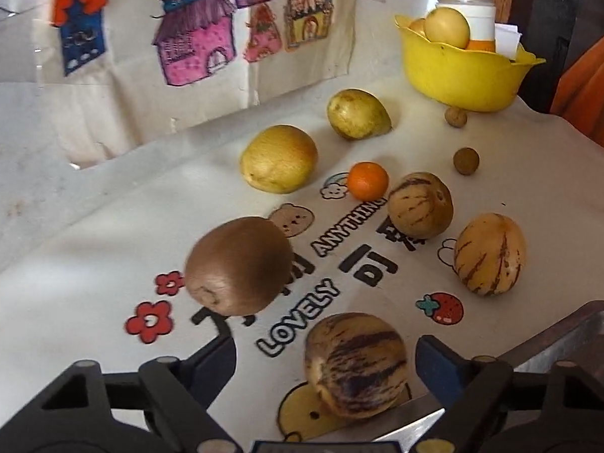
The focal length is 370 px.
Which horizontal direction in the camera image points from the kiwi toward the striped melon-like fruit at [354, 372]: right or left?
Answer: right
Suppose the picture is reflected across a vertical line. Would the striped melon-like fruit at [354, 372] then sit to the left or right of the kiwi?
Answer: left
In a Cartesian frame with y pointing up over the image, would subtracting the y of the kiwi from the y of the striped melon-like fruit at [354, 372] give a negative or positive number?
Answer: negative
